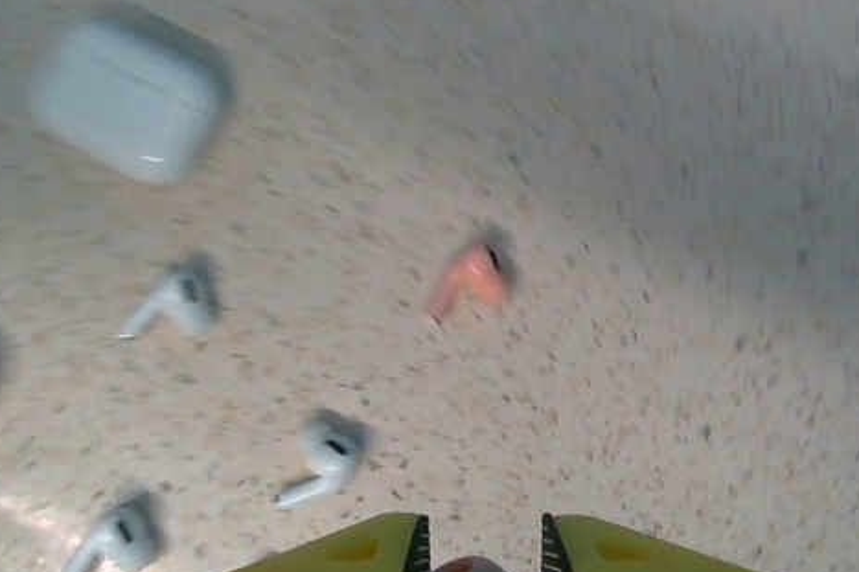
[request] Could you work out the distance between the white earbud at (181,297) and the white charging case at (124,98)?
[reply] 6.8 centimetres
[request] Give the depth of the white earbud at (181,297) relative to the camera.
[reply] 23.2 centimetres
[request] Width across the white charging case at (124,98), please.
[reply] 5.7 centimetres
